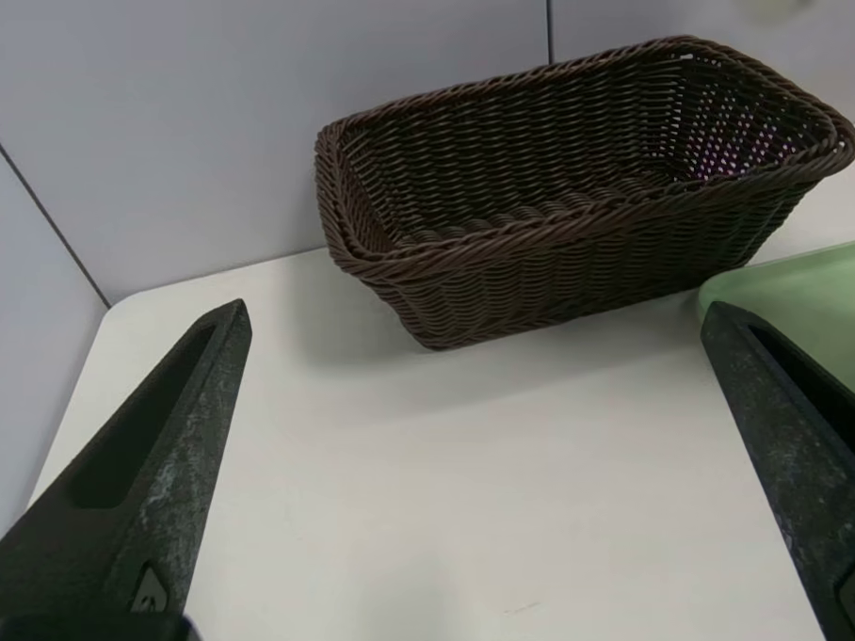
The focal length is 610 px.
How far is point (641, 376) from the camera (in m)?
0.352
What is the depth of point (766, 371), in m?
0.097
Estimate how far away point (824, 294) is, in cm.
36.7
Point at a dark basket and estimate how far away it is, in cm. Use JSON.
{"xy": [578, 188], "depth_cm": 49.2}
